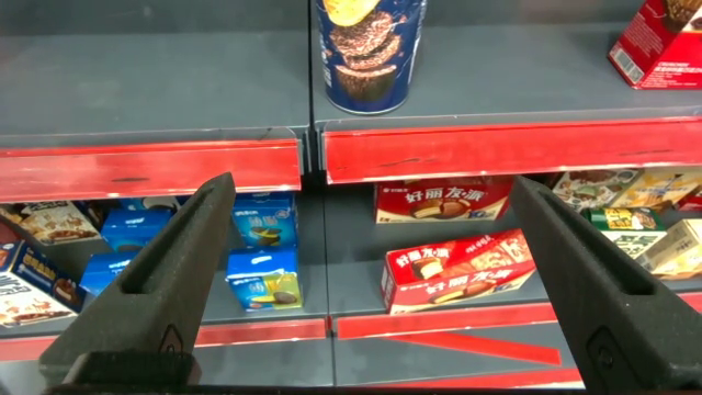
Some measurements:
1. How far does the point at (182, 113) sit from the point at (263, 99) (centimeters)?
Best guess: 6.2cm.
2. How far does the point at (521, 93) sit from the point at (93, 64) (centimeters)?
Best guess: 36.1cm.
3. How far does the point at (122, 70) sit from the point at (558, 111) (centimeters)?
Best guess: 35.7cm.
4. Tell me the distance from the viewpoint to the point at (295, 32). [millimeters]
Roughly 340mm.
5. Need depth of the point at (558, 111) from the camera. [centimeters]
It's roughly 26.8cm from the lens.
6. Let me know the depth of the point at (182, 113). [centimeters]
That's 27.1cm.
